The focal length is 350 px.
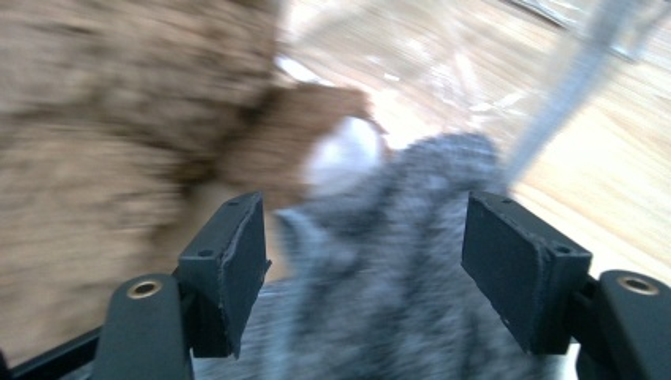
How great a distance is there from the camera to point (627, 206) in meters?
0.21

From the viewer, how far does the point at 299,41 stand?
0.903ft

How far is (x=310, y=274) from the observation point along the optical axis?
0.17 metres

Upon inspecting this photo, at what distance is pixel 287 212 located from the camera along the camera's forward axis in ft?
0.61

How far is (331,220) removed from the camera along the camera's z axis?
18.7cm

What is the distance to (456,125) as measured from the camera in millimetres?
237

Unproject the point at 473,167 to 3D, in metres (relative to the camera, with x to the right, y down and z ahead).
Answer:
(0.086, -0.014, 0.211)

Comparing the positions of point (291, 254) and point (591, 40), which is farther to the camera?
point (591, 40)

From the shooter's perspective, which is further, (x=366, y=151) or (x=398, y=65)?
(x=398, y=65)

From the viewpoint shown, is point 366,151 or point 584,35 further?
point 584,35

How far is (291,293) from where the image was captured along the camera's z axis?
166 mm

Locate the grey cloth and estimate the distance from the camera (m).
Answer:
(396, 315), 0.164 m

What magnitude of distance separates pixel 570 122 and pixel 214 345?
0.28 m

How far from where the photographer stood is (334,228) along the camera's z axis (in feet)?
0.61

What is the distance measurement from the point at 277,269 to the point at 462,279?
9.4cm

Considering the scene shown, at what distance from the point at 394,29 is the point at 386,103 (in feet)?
0.31

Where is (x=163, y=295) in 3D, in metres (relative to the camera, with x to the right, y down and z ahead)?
(-0.032, 0.020, 0.065)

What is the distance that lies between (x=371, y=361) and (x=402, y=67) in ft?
0.69
